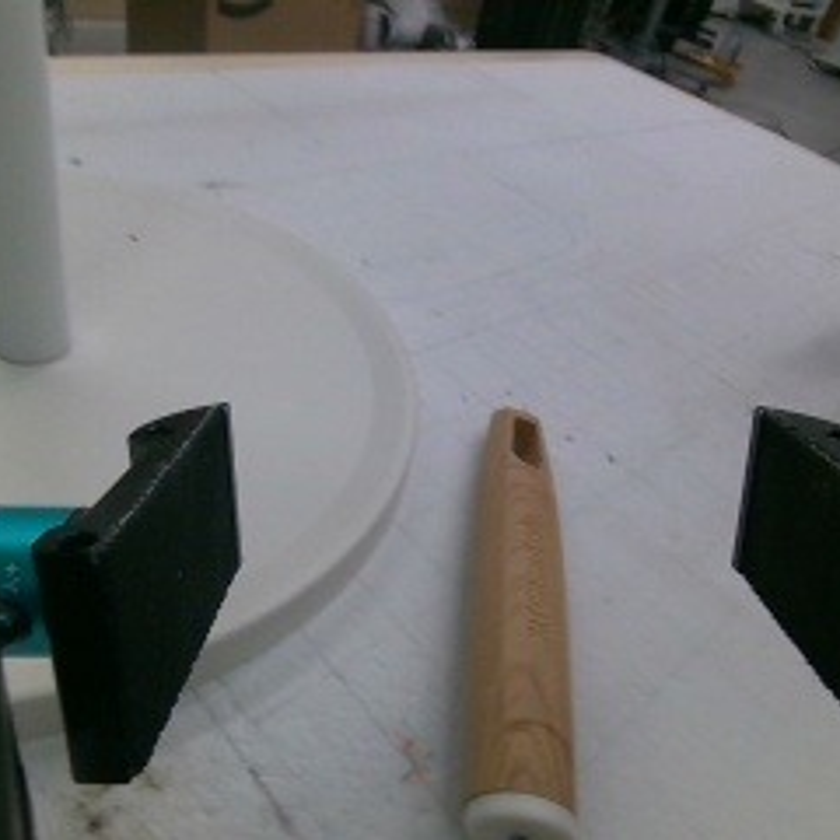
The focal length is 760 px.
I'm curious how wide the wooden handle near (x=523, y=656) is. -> Close to 20 millimetres.
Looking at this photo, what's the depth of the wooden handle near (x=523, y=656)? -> Close to 153 millimetres.
